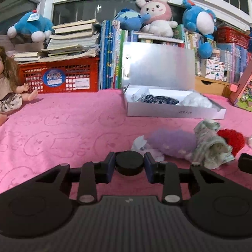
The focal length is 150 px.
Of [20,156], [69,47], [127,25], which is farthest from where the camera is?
[127,25]

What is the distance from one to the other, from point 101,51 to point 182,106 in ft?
1.265

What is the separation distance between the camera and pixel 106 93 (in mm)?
549

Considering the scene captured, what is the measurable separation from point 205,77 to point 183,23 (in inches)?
12.11

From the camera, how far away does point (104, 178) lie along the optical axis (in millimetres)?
99

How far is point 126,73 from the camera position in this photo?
53.9cm

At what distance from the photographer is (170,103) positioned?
378 mm

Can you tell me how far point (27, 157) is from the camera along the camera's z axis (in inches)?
7.51

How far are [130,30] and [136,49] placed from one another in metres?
0.090

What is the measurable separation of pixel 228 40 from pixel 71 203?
911 mm

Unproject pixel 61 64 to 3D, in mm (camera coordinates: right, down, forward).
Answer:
(-262, -243, 501)

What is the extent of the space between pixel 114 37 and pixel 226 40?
619mm

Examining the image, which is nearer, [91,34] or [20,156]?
[20,156]

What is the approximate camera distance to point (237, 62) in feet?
1.882

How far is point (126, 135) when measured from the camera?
273 mm

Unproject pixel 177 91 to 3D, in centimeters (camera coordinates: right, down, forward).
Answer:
(20.4, -13.6, 54.8)

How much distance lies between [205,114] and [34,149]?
0.412 meters

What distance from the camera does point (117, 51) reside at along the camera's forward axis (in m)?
0.527

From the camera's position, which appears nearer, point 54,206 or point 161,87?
point 54,206

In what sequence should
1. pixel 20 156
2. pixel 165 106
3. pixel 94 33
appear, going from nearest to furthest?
pixel 20 156
pixel 165 106
pixel 94 33

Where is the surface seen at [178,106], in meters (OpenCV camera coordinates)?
(0.132, -0.048, 0.347)

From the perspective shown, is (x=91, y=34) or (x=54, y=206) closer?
(x=54, y=206)

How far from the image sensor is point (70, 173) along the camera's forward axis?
0.298ft
